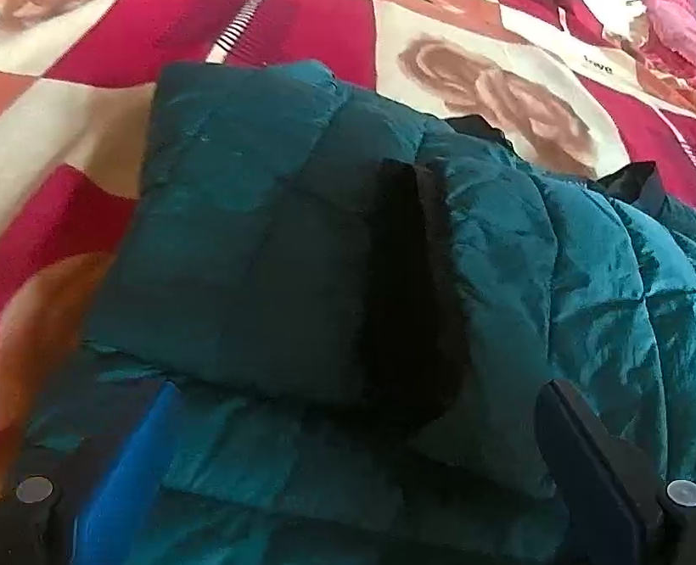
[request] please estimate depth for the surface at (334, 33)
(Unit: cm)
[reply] Its depth is about 45.8 cm.
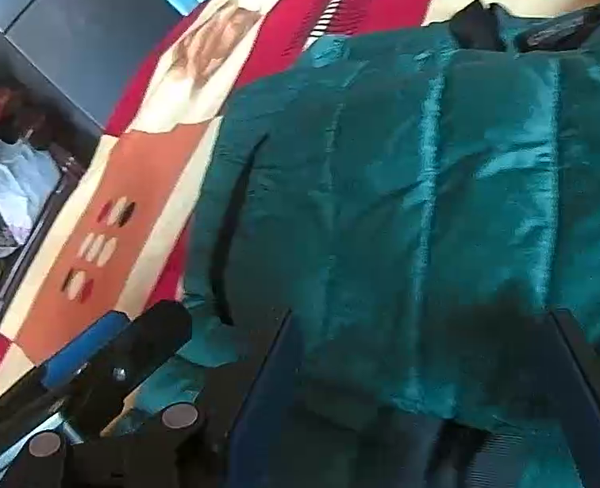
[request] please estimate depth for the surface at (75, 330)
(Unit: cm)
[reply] Its depth is about 50.0 cm.
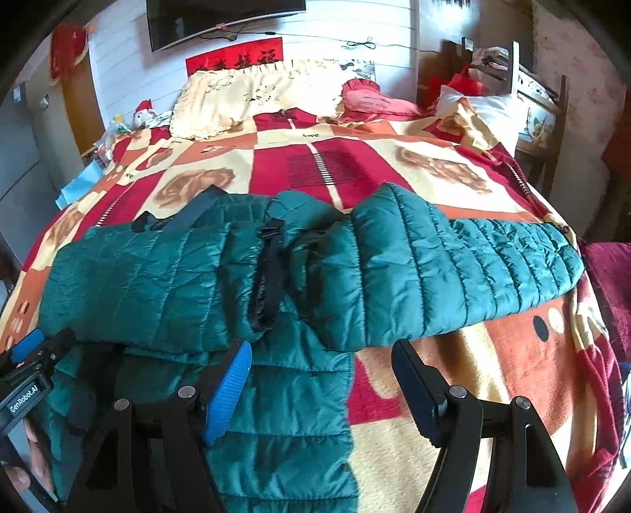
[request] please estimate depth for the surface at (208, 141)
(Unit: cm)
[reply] Its depth is about 74.8 cm.
